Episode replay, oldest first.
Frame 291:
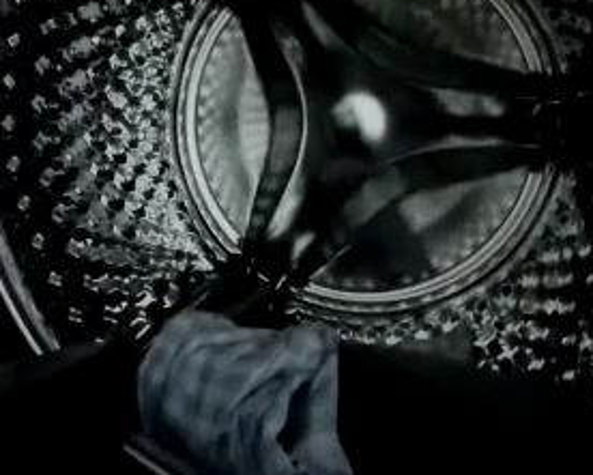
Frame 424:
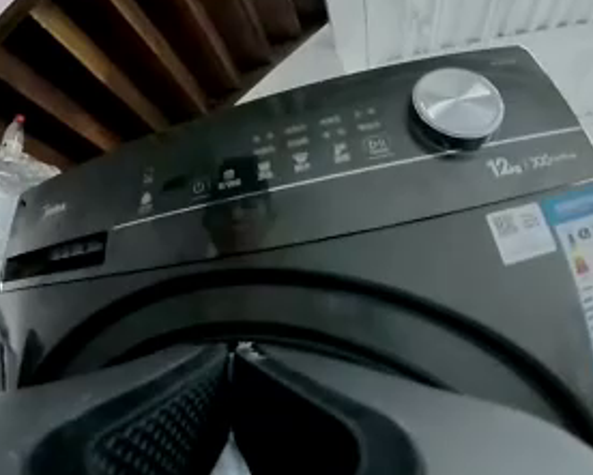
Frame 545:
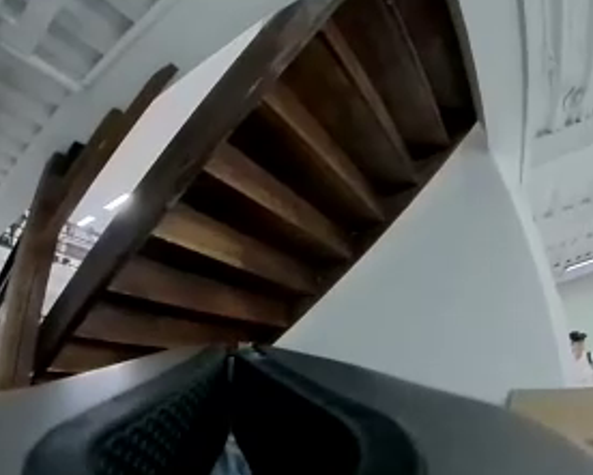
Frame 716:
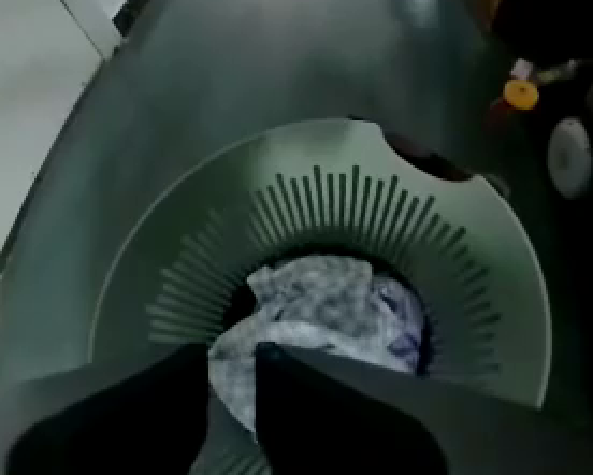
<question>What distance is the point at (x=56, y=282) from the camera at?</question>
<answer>59.9 centimetres.</answer>
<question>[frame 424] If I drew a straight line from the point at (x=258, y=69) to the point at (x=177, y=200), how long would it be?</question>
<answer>196.0 centimetres.</answer>
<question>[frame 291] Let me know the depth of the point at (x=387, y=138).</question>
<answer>42.7 centimetres.</answer>
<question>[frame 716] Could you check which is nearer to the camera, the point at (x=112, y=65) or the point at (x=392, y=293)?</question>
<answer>The point at (x=392, y=293).</answer>
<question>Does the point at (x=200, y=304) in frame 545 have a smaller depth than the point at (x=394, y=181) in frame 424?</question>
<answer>No.</answer>
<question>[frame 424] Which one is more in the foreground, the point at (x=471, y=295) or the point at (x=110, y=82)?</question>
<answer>The point at (x=471, y=295).</answer>
